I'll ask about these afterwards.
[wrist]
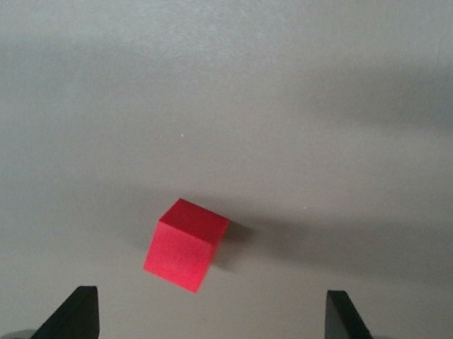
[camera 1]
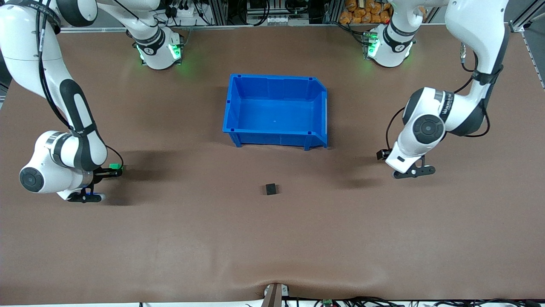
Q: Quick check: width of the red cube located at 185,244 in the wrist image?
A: 3.9 cm
